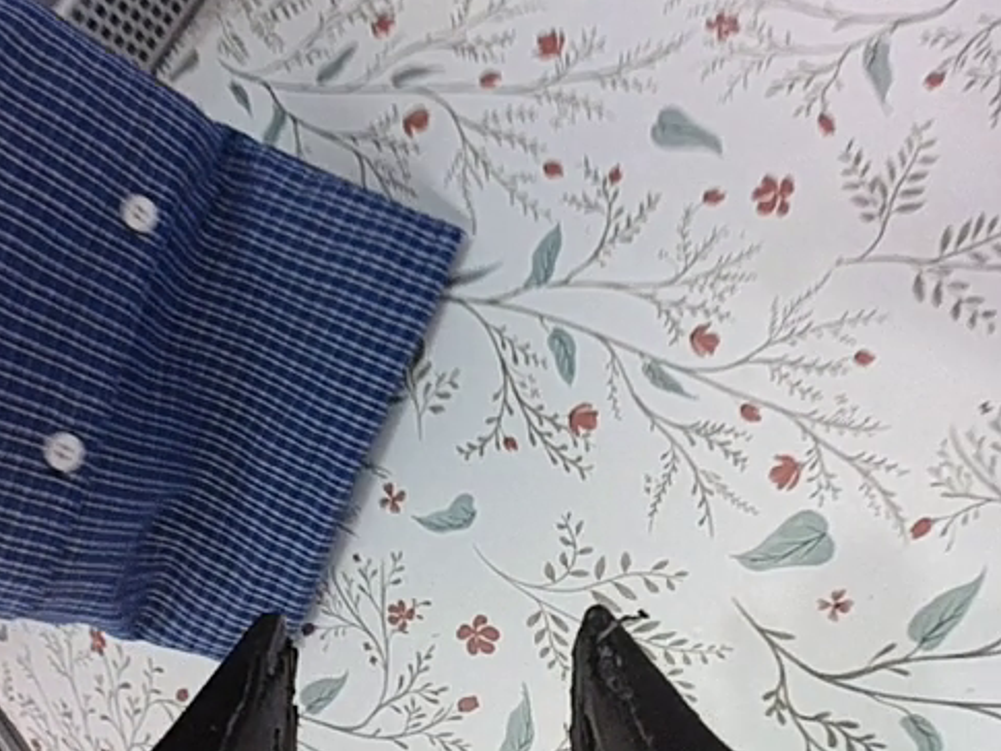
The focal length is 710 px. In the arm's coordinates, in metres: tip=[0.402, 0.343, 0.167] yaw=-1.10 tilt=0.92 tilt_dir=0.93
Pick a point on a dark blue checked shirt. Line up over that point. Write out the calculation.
Dark blue checked shirt: pixel (81, 368)
Spot straight below the gripper: (663, 565)
Error right in the picture ≈ -0.146 m
Error up in the picture ≈ 0.065 m
Picture right, in the arm's axes = (cos(yaw), sin(yaw)) = (cos(-1.10), sin(-1.10)) = (0.454, -0.891)
Picture up, in the arm's axes = (-sin(yaw), cos(yaw)) = (0.891, 0.454)
Move = error right × picture right + error up × picture up = -0.146 × (0.454, -0.891) + 0.065 × (0.891, 0.454) = (-0.008, 0.160) m
New position = tip + move = (0.402, 0.343) + (-0.008, 0.160) = (0.394, 0.503) m
Length of the move = √((-0.008)² + 0.160²) = 0.160 m
Lined up already (within 0.02 m)? 0.160 ≥ 0.02, so no
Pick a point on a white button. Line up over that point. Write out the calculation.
White button: pixel (62, 450)
Spot straight below the gripper: (663, 565)
Error right in the picture ≈ -0.152 m
Error up in the picture ≈ 0.039 m
Picture right, in the arm's axes = (cos(yaw), sin(yaw)) = (cos(-1.10), sin(-1.10)) = (0.454, -0.891)
Picture up, in the arm's axes = (-sin(yaw), cos(yaw)) = (0.891, 0.454)
Move = error right × picture right + error up × picture up = -0.152 × (0.454, -0.891) + 0.039 × (0.891, 0.454) = (-0.034, 0.153) m
New position = tip + move = (0.402, 0.343) + (-0.034, 0.153) = (0.368, 0.496) m
Length of the move = √((-0.034)² + 0.153²) = 0.157 m
Lined up already (within 0.02 m)? 0.157 ≥ 0.02, so no
